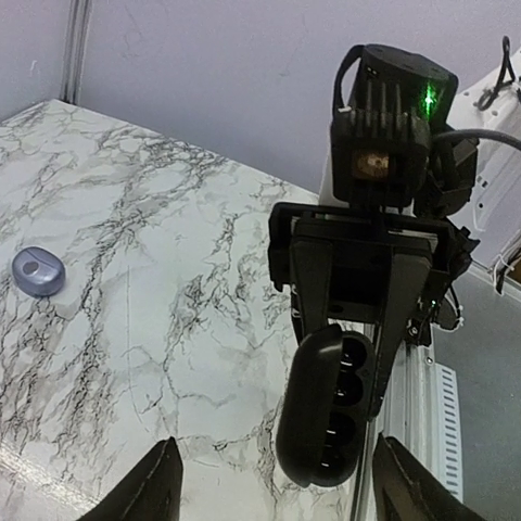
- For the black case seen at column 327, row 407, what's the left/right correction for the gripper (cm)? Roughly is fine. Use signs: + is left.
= -2
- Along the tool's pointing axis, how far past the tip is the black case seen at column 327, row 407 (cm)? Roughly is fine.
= 3
